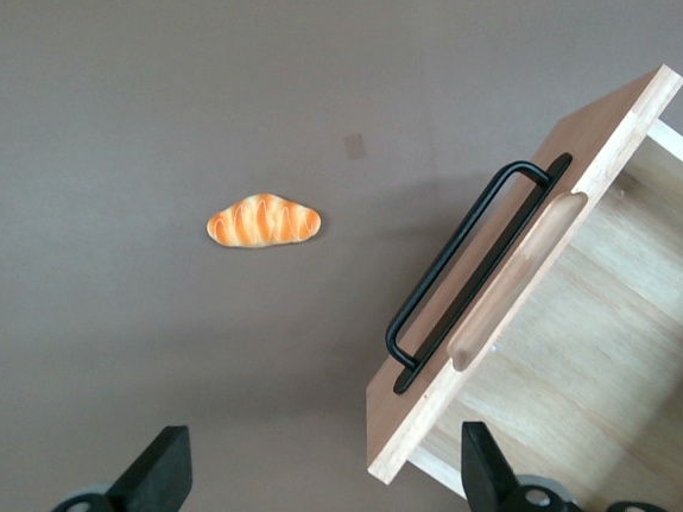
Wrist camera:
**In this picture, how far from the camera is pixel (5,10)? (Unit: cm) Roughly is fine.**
The depth is 58 cm.

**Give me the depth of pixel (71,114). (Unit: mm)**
588 mm, roughly.

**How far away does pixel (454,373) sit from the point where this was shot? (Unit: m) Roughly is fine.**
About 0.28 m from the camera.

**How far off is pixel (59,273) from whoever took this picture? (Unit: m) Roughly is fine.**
Looks like 0.60 m.

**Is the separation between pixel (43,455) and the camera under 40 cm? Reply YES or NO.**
NO

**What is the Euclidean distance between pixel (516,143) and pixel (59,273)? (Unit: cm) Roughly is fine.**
I'd say 60 cm.

